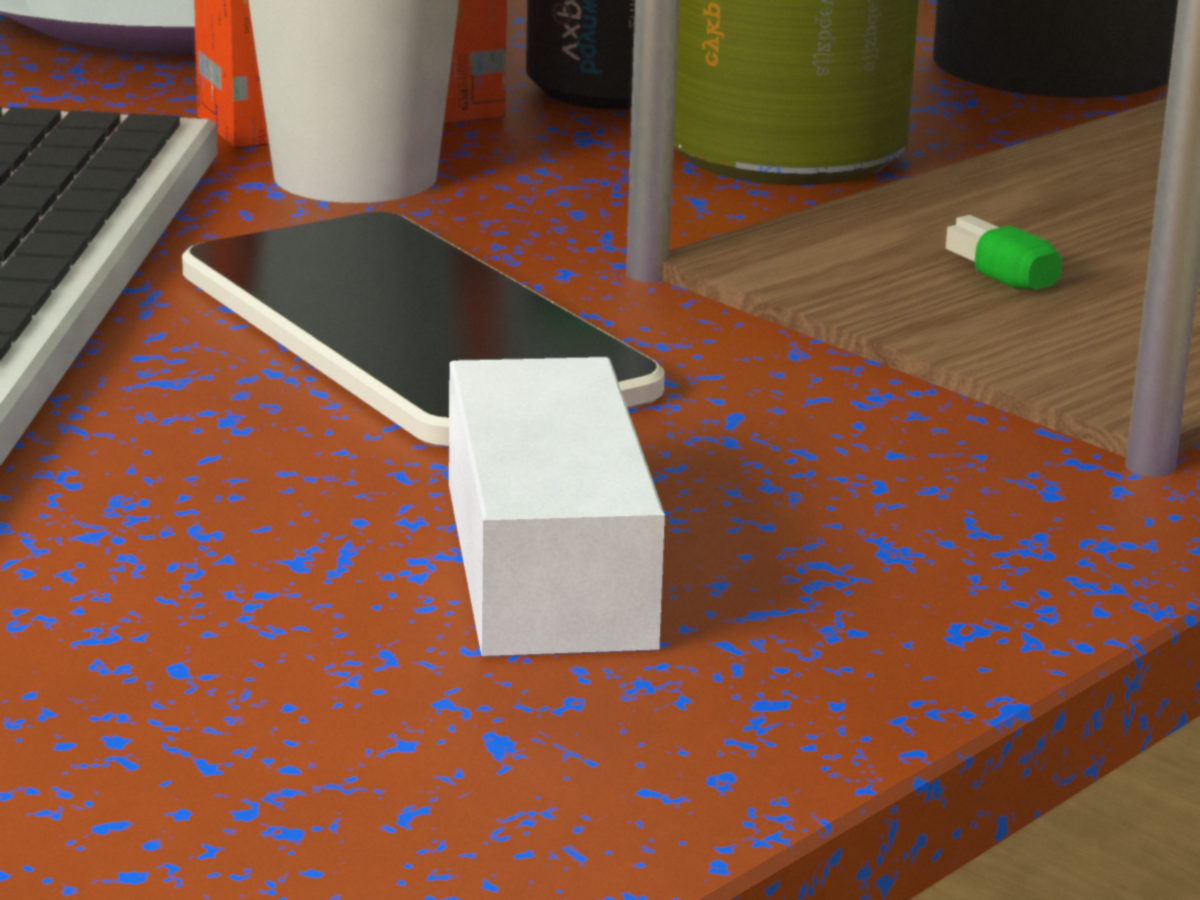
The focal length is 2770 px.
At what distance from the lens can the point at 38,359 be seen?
0.694 meters

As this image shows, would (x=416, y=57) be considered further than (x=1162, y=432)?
Yes

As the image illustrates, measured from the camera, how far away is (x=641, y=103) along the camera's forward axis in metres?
0.774

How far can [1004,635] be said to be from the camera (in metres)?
0.600

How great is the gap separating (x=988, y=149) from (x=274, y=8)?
24.6 centimetres

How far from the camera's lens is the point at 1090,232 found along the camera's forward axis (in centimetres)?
82.8

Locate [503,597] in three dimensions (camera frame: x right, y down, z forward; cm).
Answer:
(-2.0, 3.1, 57.8)

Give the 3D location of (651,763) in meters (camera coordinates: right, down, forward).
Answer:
(0.010, 0.062, 0.546)

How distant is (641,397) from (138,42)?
351 millimetres

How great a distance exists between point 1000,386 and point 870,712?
0.171m

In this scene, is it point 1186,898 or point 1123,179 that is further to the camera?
point 1186,898

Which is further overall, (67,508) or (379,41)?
(379,41)

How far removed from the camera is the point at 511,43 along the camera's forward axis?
1021 mm

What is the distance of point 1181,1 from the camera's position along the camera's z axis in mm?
635

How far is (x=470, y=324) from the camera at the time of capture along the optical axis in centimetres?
73.7

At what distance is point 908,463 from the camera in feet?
2.238

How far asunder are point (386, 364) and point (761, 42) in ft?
0.678
